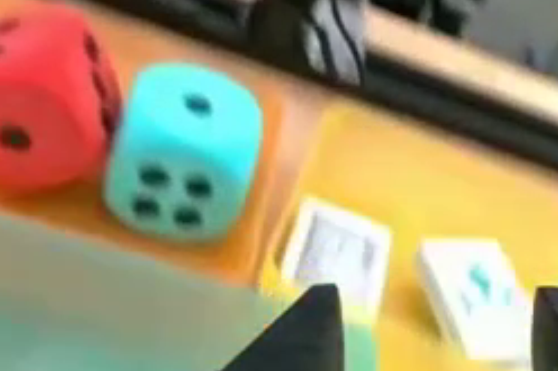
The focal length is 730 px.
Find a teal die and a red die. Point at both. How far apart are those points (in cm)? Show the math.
Teal die: pixel (187, 136), depth ≈ 40.4 cm
Red die: pixel (23, 88), depth ≈ 36.9 cm
Offset in the image plane ≈ 7.8 cm
Depth offset = 40.4 - 36.9 = 3.5 cm
Straight-line distance = √(offset in the image plane² + depth offset²) = √(7.8² + 3.5²) = 8.5 cm
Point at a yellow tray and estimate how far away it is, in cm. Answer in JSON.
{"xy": [424, 181], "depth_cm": 55.7}
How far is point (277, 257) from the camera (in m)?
0.465
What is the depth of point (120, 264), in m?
0.348
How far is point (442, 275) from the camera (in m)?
0.474
